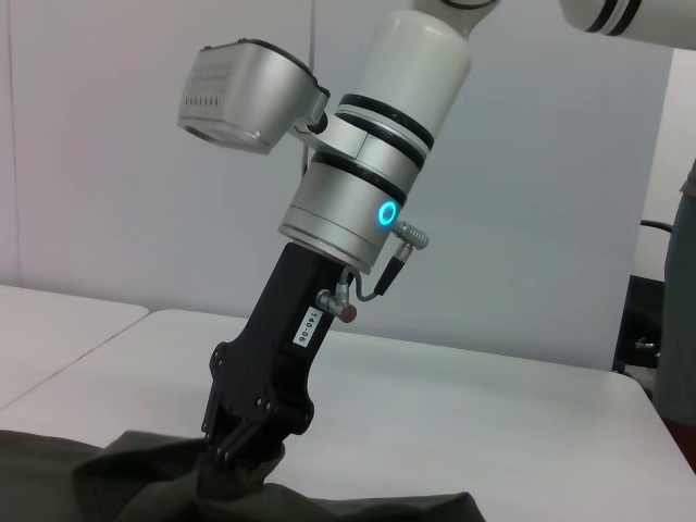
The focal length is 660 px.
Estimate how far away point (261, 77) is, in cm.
33.7
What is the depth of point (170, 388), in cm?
63.3
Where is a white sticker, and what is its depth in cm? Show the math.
Pixel: (305, 323)
Endpoints: (299, 345), (316, 309)
Span in the image = sqrt((316 - 299)**2 + (345 - 309)**2) = 40 px
True span ~ 2.3 cm
Depth = focal length * true span / span in the image = 660 * 2.3 / 40 = 37.9 cm
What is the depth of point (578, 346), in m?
0.791
